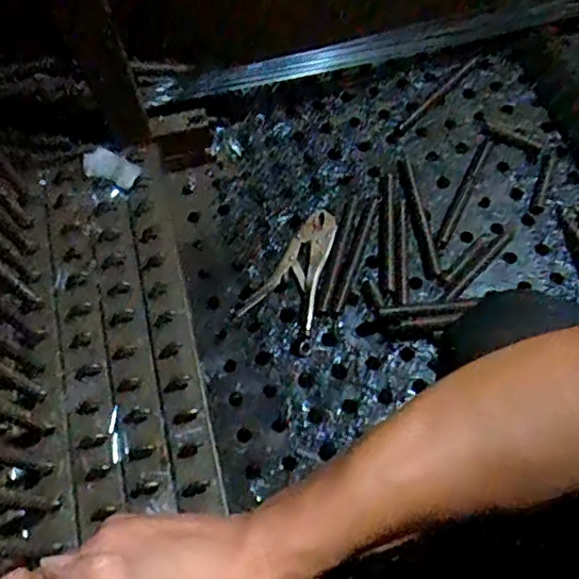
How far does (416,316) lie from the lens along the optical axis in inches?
34.57

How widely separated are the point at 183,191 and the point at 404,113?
1.308 ft

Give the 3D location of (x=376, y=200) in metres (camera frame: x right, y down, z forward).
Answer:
(0.139, -0.142, 0.958)

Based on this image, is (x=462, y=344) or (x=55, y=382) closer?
(x=55, y=382)

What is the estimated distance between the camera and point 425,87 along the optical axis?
1.012m

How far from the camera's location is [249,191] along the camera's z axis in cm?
98.7

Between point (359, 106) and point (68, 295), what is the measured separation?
1.840 ft

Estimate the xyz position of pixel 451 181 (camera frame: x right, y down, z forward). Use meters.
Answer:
(0.270, -0.180, 0.999)

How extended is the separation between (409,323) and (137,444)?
412mm

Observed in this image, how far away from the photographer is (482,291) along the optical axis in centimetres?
91.4

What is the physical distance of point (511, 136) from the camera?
101.2cm

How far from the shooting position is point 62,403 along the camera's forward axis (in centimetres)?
74.5

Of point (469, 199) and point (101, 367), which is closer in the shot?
point (101, 367)

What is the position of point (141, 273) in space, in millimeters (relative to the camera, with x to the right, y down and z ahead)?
(-207, -23, 837)

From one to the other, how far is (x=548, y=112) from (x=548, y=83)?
49mm

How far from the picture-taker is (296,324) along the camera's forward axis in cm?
88.9

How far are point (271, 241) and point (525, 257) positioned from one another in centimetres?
39.2

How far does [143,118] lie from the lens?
2.940ft

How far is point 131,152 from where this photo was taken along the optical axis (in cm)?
90.4

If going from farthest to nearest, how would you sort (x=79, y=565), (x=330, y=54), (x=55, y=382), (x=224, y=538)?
(x=330, y=54), (x=55, y=382), (x=224, y=538), (x=79, y=565)

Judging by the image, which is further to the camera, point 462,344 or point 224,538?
point 462,344

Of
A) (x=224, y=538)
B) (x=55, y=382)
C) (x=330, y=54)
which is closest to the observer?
(x=224, y=538)

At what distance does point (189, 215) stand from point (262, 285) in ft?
0.528
